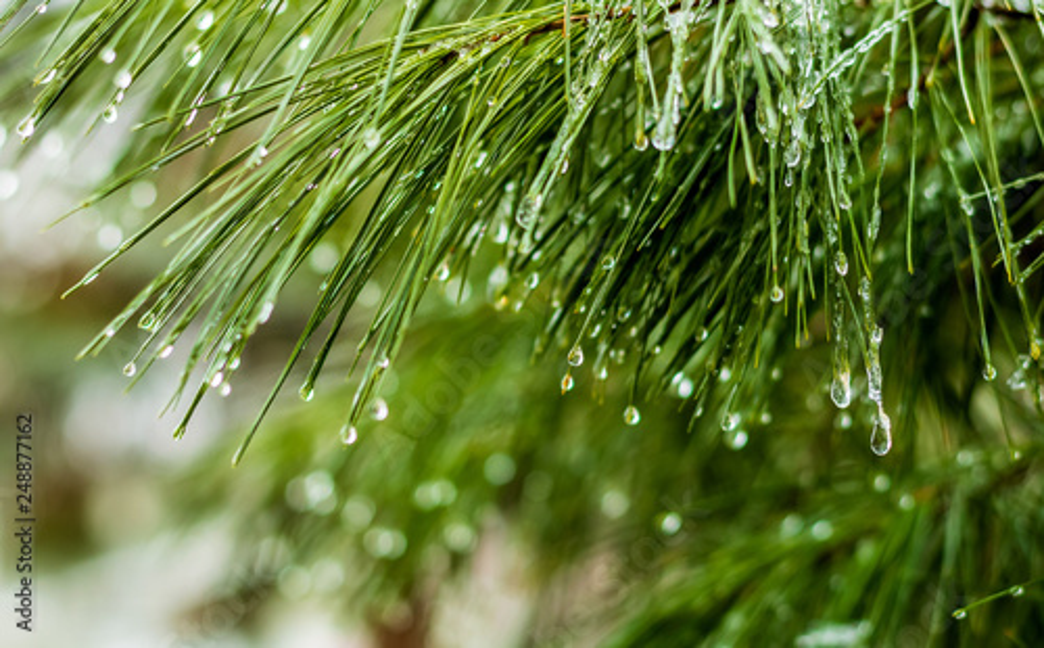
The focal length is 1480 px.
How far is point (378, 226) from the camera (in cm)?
41.6
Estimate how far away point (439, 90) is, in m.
0.418
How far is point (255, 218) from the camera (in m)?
0.399
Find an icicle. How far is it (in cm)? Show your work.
Pixel: (840, 348)
Opposite edges: (838, 272), (842, 408)
Size in the image = √((842 - 838)² + (408 - 272)²) = 136 px
Real size ≈ 4.0 cm
Depth = focal length × real size / size in the image = 1480 × 4.0 / 136 = 43.5 cm
